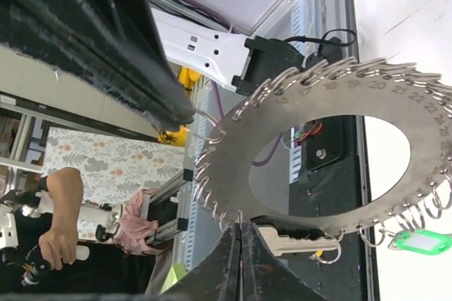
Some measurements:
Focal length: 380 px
Prompt: Give me the side offset to the small key located at (284, 247), measured from the fingertips. Report lengths in millimetres. Answer in a sentence.
Response: The off-center distance of the small key located at (284, 247) from the gripper centerline is 25 mm to the right.

Prompt: would 20 mm of forward travel leave the gripper short of the small key located at (284, 247)
Response: yep

